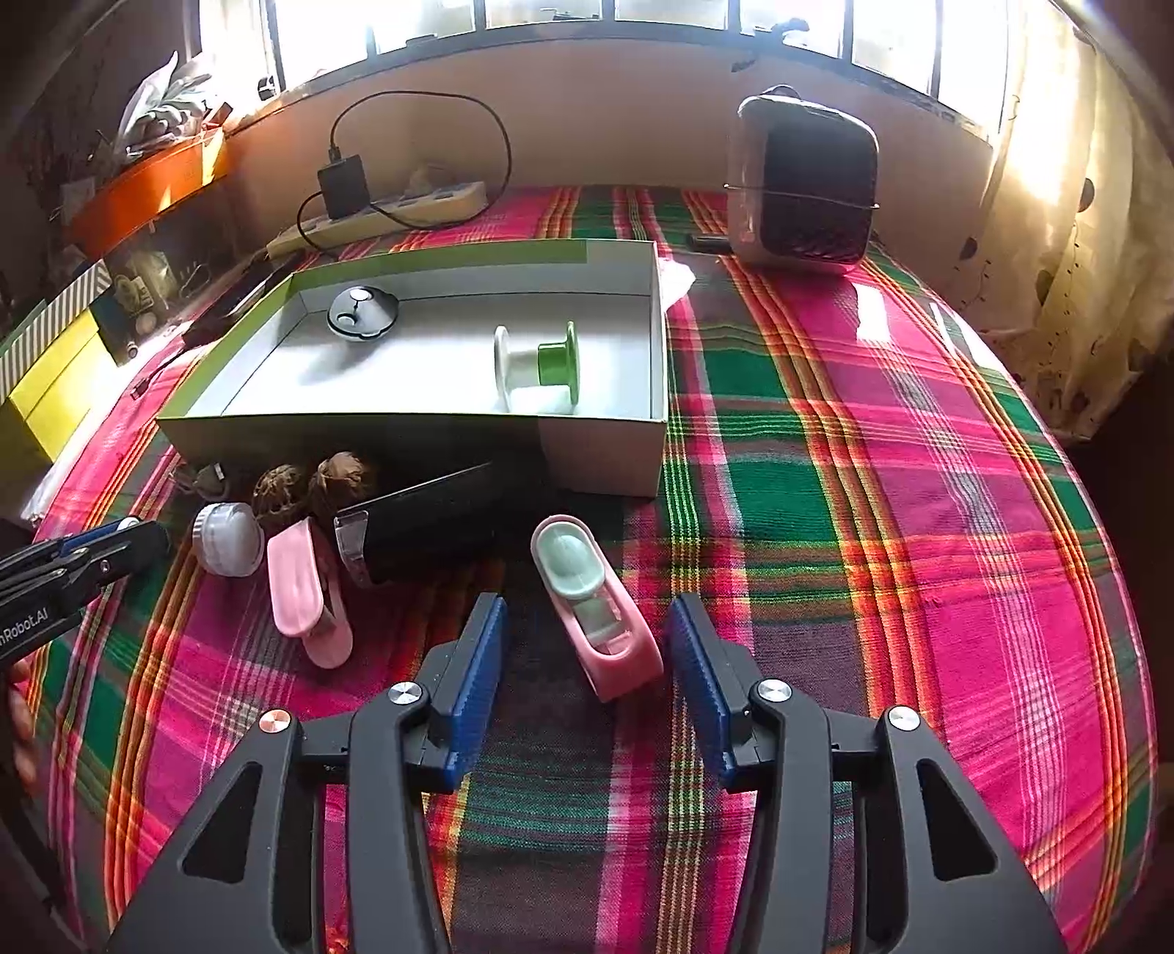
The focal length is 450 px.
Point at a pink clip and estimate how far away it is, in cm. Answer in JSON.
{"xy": [609, 634], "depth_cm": 10.8}
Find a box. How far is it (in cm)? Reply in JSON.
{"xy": [283, 389], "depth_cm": 20.6}
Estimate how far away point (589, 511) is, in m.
0.15
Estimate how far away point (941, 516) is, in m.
0.14
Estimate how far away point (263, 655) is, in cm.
11.8
